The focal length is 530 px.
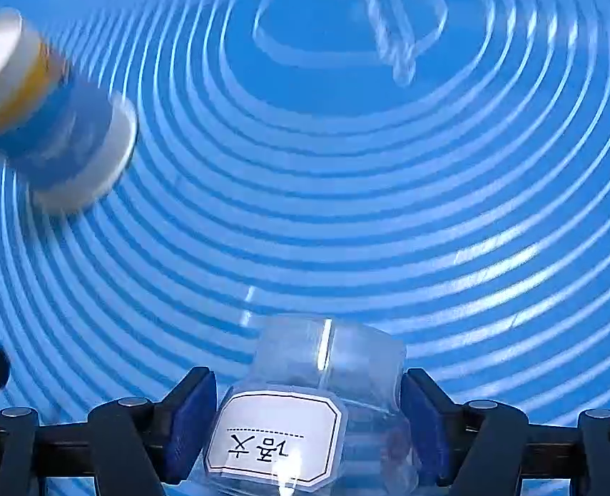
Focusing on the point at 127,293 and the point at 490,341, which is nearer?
the point at 490,341

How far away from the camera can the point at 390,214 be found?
208 millimetres

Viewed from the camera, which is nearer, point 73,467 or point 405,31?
point 73,467

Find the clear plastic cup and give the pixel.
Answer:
[312, 414]

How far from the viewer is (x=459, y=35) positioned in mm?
230

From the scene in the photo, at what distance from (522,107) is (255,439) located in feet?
0.58

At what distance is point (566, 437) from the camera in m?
0.08

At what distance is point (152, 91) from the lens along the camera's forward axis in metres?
0.27

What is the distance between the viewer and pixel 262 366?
0.418ft

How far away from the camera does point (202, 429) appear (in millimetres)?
113

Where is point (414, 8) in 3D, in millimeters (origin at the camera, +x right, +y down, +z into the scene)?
(54, -120, 243)

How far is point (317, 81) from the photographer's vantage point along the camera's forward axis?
24.2 centimetres

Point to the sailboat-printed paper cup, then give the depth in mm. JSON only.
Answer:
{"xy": [48, 122], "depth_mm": 207}

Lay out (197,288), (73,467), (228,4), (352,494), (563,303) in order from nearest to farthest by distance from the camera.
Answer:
(73,467)
(352,494)
(563,303)
(197,288)
(228,4)

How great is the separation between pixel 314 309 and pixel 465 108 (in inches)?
4.18

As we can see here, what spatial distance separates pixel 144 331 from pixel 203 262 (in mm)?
39

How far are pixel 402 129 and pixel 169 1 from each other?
7.07 inches

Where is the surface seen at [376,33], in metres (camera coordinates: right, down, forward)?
(0.034, -0.104, 0.243)

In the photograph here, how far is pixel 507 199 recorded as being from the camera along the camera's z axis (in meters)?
0.20
